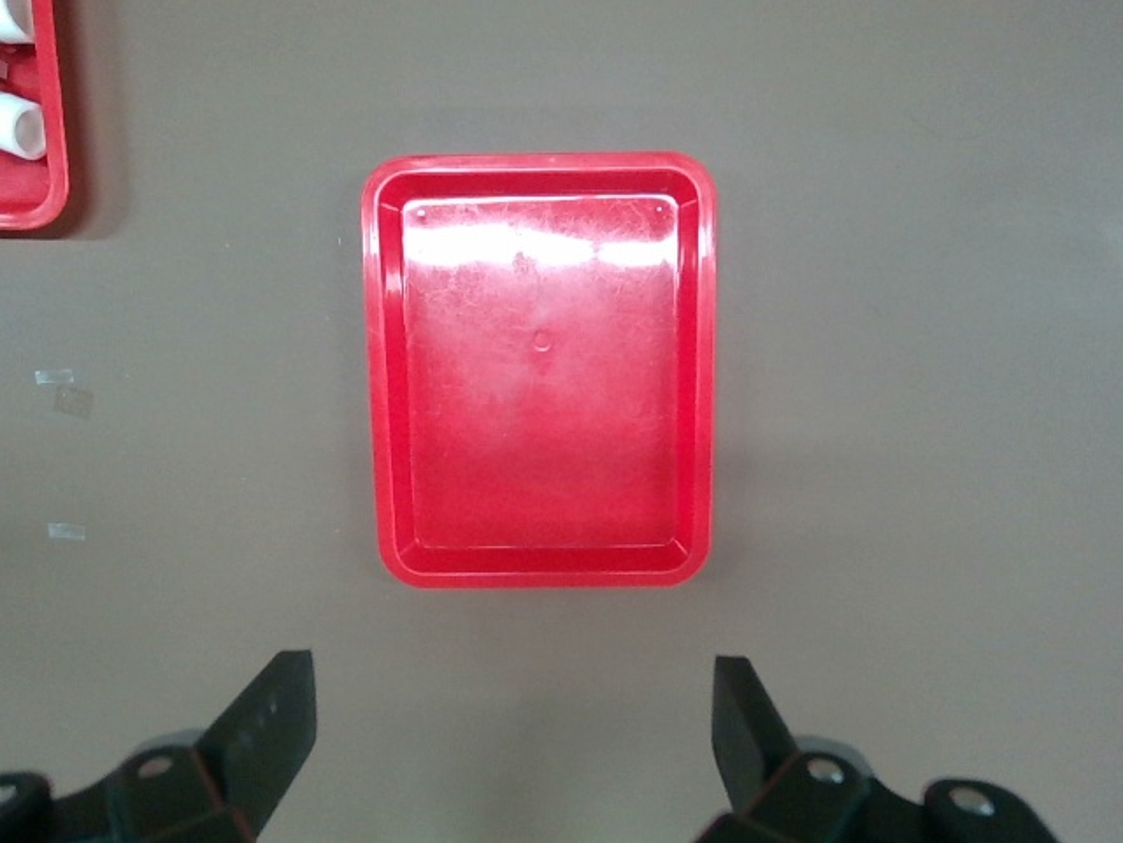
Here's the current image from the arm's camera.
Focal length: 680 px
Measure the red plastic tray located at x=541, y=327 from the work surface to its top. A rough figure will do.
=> It's 3 centimeters tall.
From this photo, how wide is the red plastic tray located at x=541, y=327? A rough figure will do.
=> Probably around 26 centimeters.
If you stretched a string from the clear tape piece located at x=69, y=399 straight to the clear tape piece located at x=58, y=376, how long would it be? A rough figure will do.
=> Best guess: 2 centimeters.
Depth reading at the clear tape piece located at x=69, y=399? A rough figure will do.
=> 56 centimeters, roughly.
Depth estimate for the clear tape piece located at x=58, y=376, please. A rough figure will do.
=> Estimated at 56 centimeters.
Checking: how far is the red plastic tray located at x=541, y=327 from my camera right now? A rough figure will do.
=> Approximately 54 centimeters.
